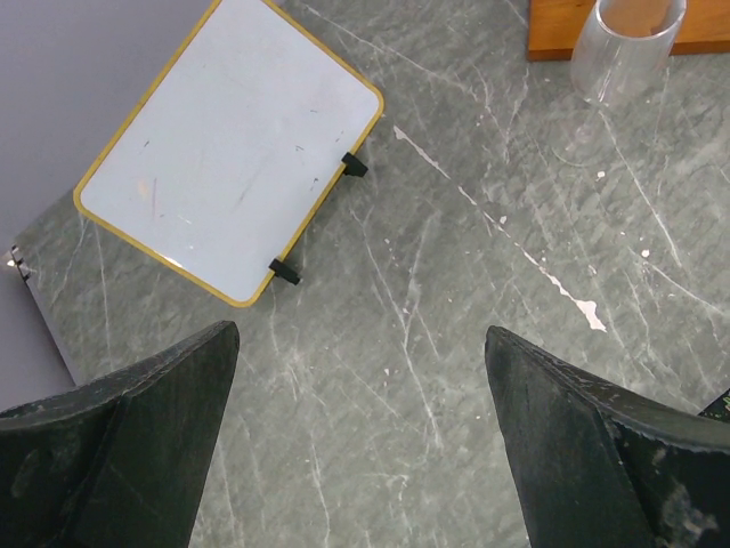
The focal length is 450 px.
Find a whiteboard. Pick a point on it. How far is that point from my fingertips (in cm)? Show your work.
Where the fingertips would meet: at (367, 333), depth ≈ 14.9 cm
Whiteboard: at (213, 176), depth ≈ 47.7 cm
Ahead = object depth - fingertip depth = 47.7 - 14.9 = 32.8 cm
Right of the fingertips ≈ -16.2 cm
Down from the fingertips ≈ -12.6 cm
Distance = √(ahead² + right² + down²) = √(32.8² + (-16.2)² + (-12.6)²) = 38.7 cm
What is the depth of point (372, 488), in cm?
44.7
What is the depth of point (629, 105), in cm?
48.0
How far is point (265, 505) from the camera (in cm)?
46.7
